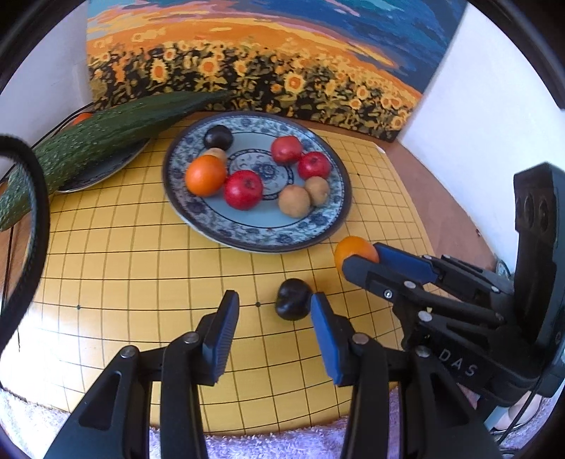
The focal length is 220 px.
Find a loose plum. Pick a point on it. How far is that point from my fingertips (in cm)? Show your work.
Where the fingertips would meet: pixel (272, 296), depth ≈ 13.1 cm
Loose plum: pixel (292, 298), depth ≈ 13.2 cm
Ahead = object depth − fingertip depth = 13.2 − 13.1 = 0.1 cm
Right of the fingertips ≈ 1.3 cm
Down from the fingertips ≈ 0.2 cm
Total distance = √(ahead² + right² + down²) = √(0.1² + 1.3² + 0.2²) = 1.3 cm
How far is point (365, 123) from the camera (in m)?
0.290
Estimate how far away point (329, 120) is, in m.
0.282
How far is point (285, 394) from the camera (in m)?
0.121
